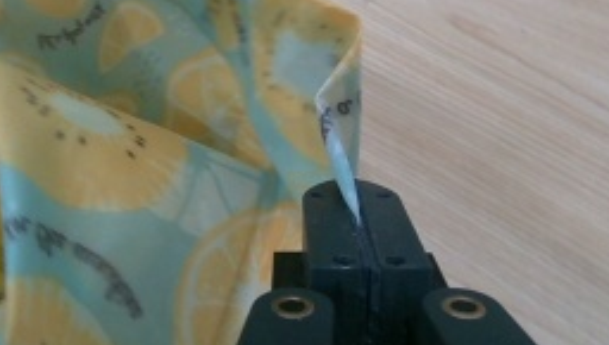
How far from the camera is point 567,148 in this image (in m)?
0.18

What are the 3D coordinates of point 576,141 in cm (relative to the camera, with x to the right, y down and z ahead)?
(9.7, -1.1, 18.4)

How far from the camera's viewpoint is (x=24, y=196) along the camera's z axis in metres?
0.10

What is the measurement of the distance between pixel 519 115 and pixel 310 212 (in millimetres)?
125

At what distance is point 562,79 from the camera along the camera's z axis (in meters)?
0.20

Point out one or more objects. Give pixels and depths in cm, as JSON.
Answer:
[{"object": "cloth", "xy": [338, 132], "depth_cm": 12.2}]

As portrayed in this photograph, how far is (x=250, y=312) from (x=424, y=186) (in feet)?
0.40

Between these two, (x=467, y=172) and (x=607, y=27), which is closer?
(x=467, y=172)

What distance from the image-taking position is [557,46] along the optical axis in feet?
0.67

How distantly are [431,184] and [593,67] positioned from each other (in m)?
0.08

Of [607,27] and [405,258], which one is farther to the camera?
[607,27]

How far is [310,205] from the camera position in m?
0.10

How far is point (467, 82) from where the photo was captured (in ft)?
0.65

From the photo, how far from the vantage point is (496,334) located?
6.4cm

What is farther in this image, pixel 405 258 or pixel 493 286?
pixel 493 286

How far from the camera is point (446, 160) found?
183 millimetres

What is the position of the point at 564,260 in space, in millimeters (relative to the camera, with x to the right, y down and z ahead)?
(83, 28, 163)

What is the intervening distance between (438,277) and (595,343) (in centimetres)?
10.0
